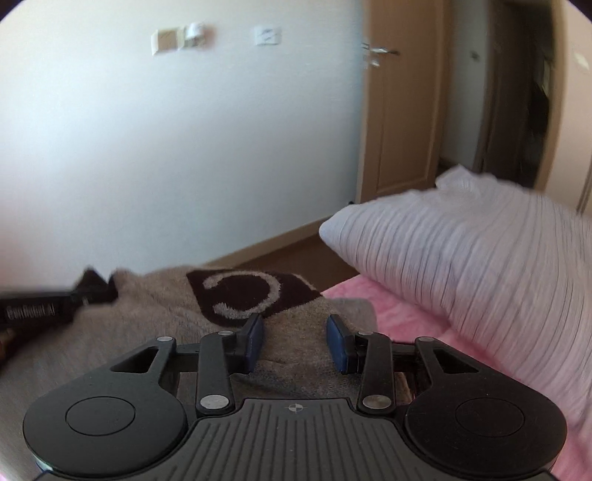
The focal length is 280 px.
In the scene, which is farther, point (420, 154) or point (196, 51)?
point (420, 154)

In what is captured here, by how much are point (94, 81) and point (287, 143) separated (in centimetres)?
91.3

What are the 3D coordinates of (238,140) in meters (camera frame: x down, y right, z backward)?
(-0.495, -0.254, -1.085)

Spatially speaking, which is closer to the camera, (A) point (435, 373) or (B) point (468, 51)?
(A) point (435, 373)

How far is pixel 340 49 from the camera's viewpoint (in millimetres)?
1098

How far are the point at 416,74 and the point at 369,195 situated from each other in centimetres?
89.2

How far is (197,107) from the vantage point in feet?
2.975

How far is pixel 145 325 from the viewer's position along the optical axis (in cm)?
14.0

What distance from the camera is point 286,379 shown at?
12.1 centimetres

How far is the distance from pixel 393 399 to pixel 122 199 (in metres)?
1.125

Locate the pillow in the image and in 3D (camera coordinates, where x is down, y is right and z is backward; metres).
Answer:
[481, 266], at (0.014, 0.241, -0.307)

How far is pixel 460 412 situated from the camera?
1.92 inches

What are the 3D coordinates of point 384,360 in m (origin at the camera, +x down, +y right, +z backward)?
(0.031, 0.026, -0.076)

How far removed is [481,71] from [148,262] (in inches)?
123.77

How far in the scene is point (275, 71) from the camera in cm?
100.2

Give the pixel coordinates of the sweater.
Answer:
(155, 318)

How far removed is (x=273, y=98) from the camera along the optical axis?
107.3 cm

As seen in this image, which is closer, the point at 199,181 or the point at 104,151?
the point at 104,151

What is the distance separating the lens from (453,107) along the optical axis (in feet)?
7.352
